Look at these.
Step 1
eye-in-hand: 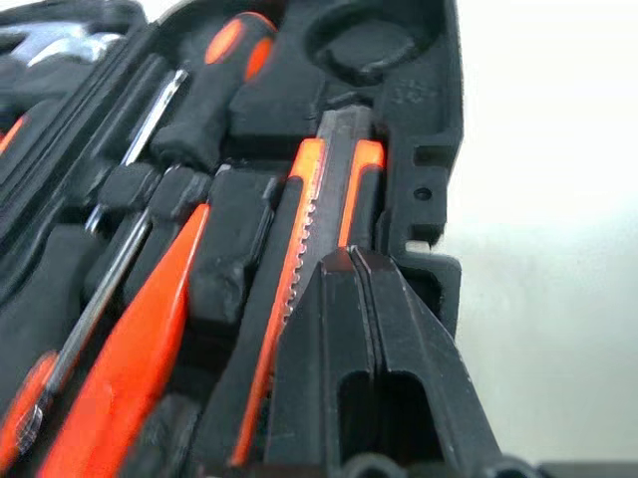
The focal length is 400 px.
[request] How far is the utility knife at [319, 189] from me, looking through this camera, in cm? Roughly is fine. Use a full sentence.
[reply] The utility knife at [319, 189] sits 11 centimeters from the camera.
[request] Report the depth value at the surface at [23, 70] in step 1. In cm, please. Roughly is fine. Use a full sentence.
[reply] The depth at the surface at [23, 70] in step 1 is 18 centimeters.
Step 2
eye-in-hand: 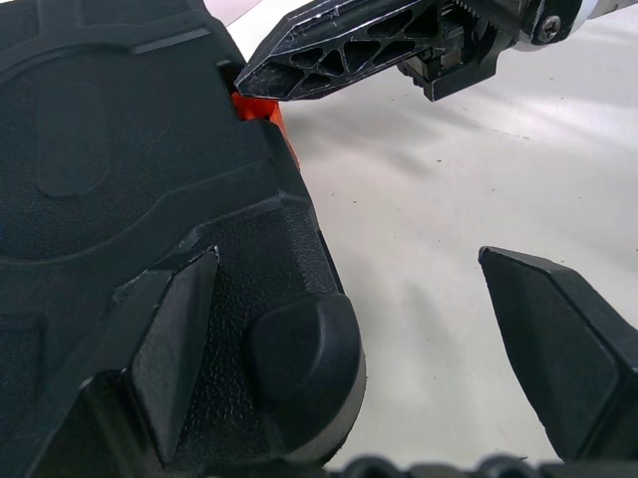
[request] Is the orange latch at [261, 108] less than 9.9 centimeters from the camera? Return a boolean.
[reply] false
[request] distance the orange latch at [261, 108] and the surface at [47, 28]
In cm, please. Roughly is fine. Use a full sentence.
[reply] The straight-line distance between the orange latch at [261, 108] and the surface at [47, 28] is 10 centimeters.
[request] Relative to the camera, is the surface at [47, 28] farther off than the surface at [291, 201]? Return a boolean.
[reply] true
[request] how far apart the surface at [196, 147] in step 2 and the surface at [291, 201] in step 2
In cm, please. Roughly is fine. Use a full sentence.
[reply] The distance of the surface at [196, 147] in step 2 from the surface at [291, 201] in step 2 is about 4 centimeters.
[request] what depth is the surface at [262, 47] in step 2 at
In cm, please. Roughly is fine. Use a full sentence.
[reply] The image puts the surface at [262, 47] in step 2 at a depth of 13 centimeters.
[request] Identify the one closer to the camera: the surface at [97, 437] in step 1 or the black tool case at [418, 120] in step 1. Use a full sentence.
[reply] Weighing the surface at [97, 437] in step 1 against the black tool case at [418, 120] in step 1 for camera distance, the nearer is the surface at [97, 437] in step 1.
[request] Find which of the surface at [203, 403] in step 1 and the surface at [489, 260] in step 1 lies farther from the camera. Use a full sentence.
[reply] Of the pair the surface at [203, 403] in step 1 and the surface at [489, 260] in step 1, the one farther out is the surface at [489, 260] in step 1.
